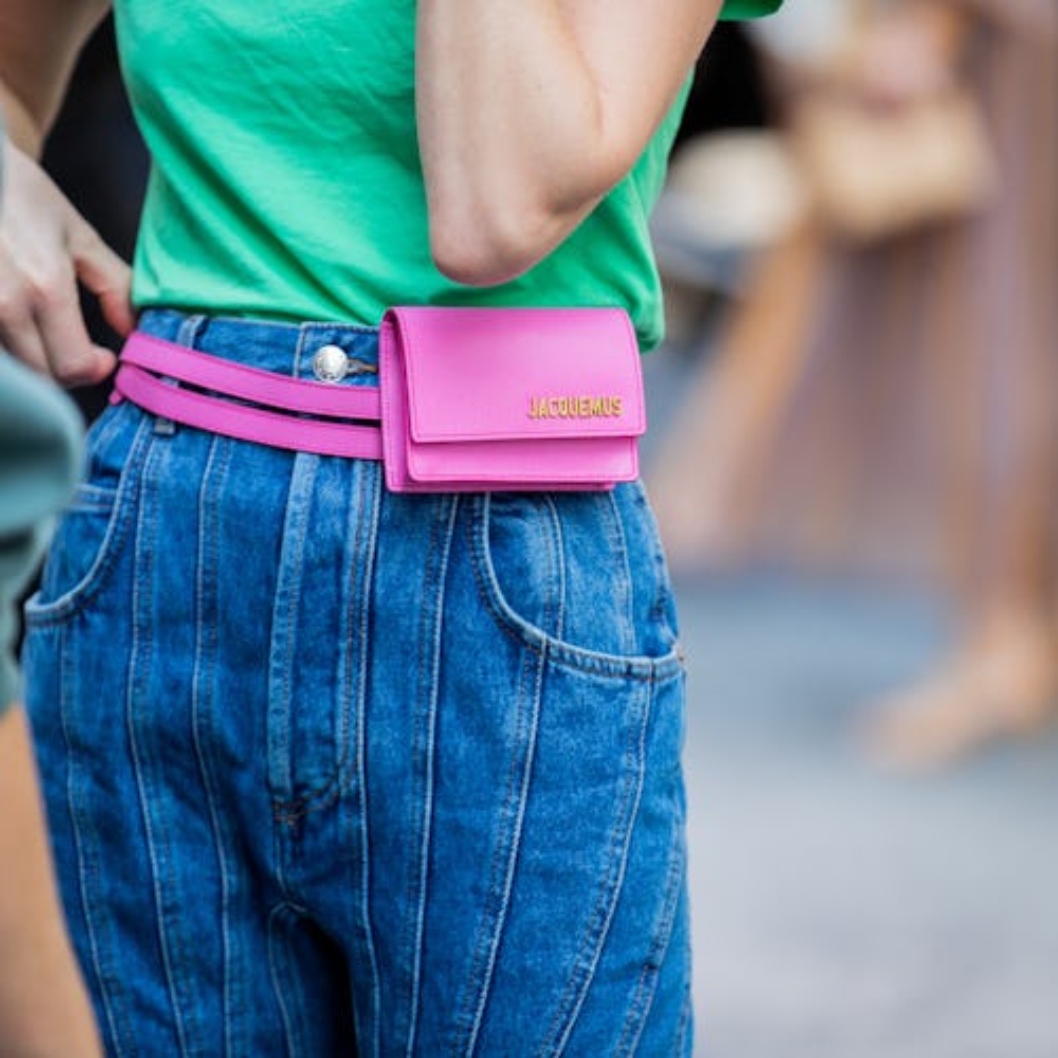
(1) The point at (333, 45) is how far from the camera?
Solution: 169 centimetres
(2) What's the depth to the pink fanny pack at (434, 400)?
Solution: 169 centimetres
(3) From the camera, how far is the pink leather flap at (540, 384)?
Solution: 172 centimetres
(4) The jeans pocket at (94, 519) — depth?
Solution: 175 centimetres
